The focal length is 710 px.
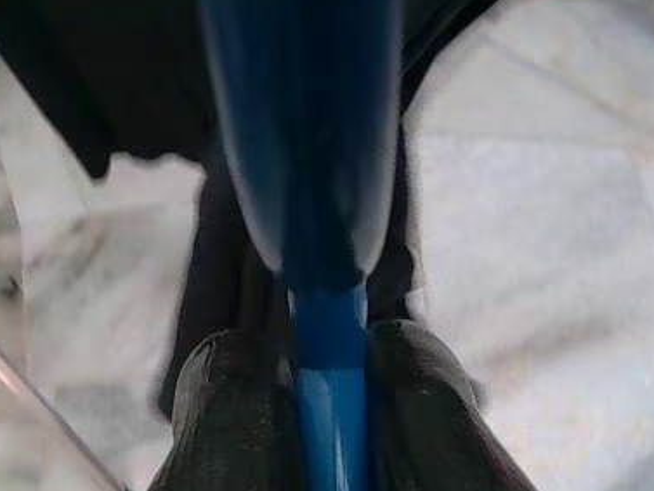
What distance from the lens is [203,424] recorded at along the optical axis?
0.232ft

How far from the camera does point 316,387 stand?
7.4 centimetres

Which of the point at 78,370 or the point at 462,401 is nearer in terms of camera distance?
the point at 462,401

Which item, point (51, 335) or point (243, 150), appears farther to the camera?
point (51, 335)

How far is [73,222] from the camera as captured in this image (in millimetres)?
1187

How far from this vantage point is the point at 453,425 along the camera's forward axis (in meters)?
0.069

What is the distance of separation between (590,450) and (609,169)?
432mm

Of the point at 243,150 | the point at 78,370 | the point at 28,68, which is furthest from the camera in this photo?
the point at 78,370

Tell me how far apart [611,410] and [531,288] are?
19.4 cm

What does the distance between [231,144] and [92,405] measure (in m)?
1.003

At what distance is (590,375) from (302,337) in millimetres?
952

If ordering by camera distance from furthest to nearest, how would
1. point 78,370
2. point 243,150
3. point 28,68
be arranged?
1. point 78,370
2. point 28,68
3. point 243,150

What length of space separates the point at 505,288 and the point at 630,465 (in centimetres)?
27.9

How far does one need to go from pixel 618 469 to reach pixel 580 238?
12.98 inches

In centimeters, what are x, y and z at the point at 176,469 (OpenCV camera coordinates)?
(-1.5, 2.2, 6.6)

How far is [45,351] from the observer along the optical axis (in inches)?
41.20

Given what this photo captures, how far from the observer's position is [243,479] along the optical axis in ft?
0.204

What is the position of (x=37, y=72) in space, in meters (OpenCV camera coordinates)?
(-0.311, -0.186, 0.749)

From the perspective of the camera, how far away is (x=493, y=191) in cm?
110.8

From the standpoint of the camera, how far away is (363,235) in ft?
0.228

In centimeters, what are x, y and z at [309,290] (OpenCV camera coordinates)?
(-0.2, 0.5, 7.2)

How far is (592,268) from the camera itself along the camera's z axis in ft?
3.359
